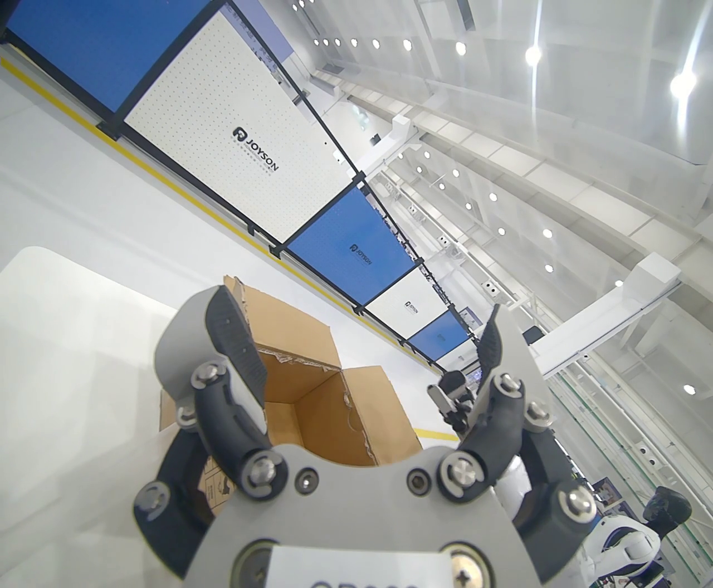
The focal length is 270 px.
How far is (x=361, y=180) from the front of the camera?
2.518m

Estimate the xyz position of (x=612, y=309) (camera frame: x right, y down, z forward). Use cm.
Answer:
(605.3, 37.9, 617.9)

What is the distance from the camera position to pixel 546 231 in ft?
25.688

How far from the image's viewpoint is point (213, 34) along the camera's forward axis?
153.2 centimetres

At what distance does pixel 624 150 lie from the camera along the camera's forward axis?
566.7 cm

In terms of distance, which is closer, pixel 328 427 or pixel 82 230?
pixel 328 427

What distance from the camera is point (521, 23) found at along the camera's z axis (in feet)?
17.409

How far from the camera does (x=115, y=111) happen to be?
5.309 feet

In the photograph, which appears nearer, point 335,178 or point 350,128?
point 335,178

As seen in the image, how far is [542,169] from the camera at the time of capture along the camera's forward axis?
24.100 feet

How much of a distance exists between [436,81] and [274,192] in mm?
8240

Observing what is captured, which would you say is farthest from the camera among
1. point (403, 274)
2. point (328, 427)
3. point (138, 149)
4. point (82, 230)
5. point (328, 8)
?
point (328, 8)

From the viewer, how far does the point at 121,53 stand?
4.729 feet

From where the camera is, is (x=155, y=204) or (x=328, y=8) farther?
(x=328, y=8)

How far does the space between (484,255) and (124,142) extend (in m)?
9.368

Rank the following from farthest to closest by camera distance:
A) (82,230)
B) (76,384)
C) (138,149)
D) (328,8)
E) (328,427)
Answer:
(328,8) > (138,149) > (82,230) > (328,427) > (76,384)

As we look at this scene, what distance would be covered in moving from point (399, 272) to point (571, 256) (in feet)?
22.616

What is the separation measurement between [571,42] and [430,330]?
22.170ft

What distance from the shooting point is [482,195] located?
885.6 cm

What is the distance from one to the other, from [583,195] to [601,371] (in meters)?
5.327

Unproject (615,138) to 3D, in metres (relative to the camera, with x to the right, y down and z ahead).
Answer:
(5.842, -3.635, 5.651)

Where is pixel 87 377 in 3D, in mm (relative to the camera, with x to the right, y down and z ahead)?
(-380, 114, 340)

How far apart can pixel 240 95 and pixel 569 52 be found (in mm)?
7319
